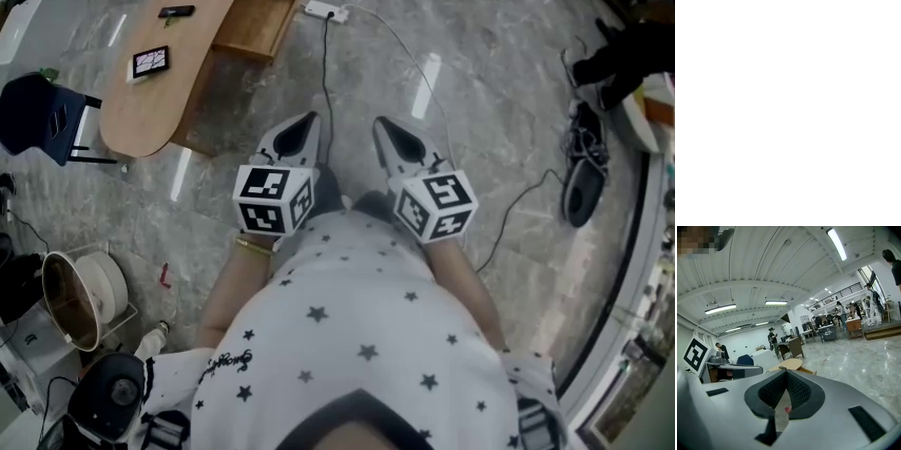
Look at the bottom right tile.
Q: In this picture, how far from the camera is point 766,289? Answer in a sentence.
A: In camera coordinates, point 766,289 has a depth of 81.6 in.
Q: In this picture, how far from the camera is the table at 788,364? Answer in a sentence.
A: In camera coordinates, the table at 788,364 has a depth of 45.8 in.
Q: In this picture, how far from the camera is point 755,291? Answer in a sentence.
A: In camera coordinates, point 755,291 has a depth of 78.2 in.
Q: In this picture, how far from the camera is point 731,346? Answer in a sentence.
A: In camera coordinates, point 731,346 has a depth of 155.4 in.
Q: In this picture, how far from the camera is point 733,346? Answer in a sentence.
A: In camera coordinates, point 733,346 has a depth of 159.4 in.
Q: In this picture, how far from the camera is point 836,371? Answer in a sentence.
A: In camera coordinates, point 836,371 has a depth of 41.9 in.
